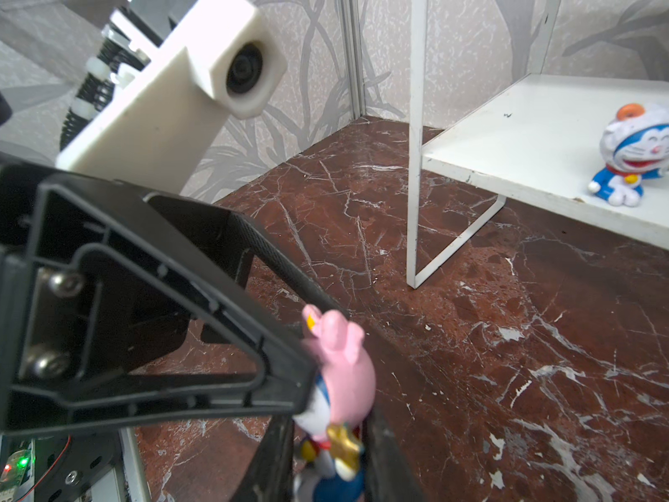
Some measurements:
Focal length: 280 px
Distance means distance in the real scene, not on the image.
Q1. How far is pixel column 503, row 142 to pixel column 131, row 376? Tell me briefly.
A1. ~27.2 cm

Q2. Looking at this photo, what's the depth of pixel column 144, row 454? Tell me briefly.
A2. Somewhere near 26.6 cm.

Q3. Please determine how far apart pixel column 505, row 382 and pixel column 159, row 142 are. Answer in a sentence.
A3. I'd say 30.9 cm.

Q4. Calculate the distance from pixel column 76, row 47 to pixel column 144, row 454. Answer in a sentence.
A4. I get 55.4 cm.

